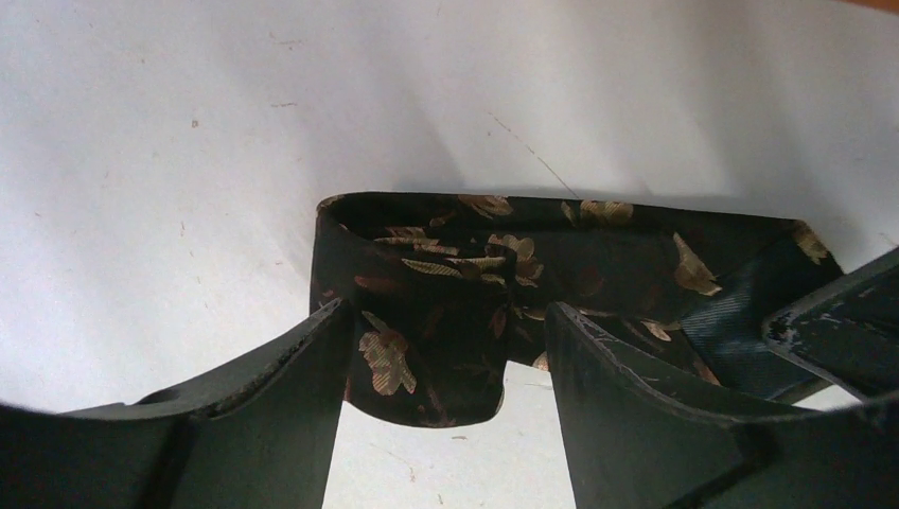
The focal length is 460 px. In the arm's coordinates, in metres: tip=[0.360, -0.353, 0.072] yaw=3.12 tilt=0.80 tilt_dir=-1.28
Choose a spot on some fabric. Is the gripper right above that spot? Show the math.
Fabric: pixel (451, 265)
Going straight down, the gripper lands at: (445, 309)
Gap right in the picture ≈ 0.004 m
Gap up in the picture ≈ 0.016 m
Picture right, in the arm's axes = (cos(yaw), sin(yaw)) = (cos(3.12), sin(3.12)) = (-1.000, 0.022)
Picture up, in the arm's axes = (-sin(yaw), cos(yaw)) = (-0.022, -1.000)
Move = gap right × picture right + gap up × picture up = 0.004 × (-1.000, 0.022) + 0.016 × (-0.022, -1.000) = (-0.004, -0.016) m
Target = tip + move = (0.360, -0.353) + (-0.004, -0.016) = (0.356, -0.369) m
Distance to move = √((-0.004)² + (-0.016)²) = 0.016 m
Lined up (within 0.02 m)? 0.016 < 0.02, so yes
